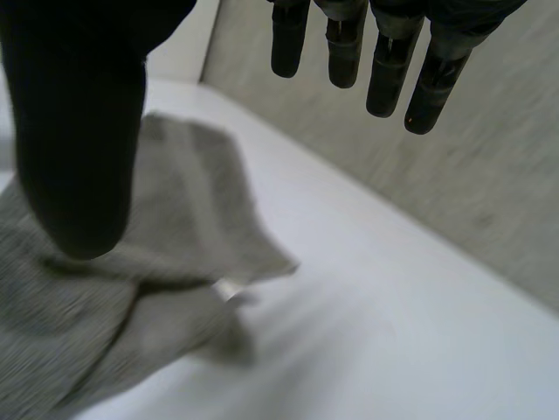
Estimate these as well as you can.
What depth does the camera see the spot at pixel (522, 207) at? Roughly 56.1 cm.
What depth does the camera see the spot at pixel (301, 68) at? Roughly 76.0 cm.
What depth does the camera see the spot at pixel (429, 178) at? Roughly 64.0 cm.
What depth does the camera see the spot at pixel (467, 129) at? Roughly 59.0 cm.
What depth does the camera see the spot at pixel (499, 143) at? Roughly 56.7 cm.
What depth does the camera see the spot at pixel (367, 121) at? Roughly 69.2 cm.
